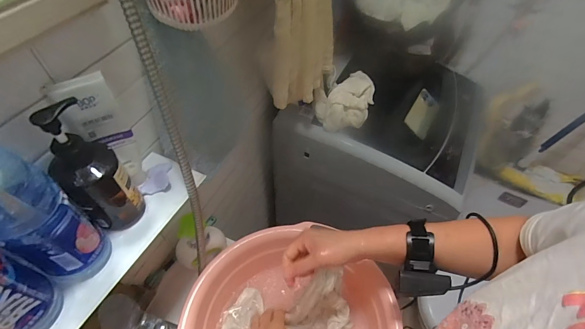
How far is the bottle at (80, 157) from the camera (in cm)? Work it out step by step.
Edge pixels: (42, 108), (128, 228)
Physical size: about 17.0 cm
Apparent size = sqrt((128 - 42)^2 + (228 - 108)^2) = 148 px
Focal length: about 320 px
Depth = focal length * physical size / apparent size = 320 * 17.0 / 148 = 36.8 cm
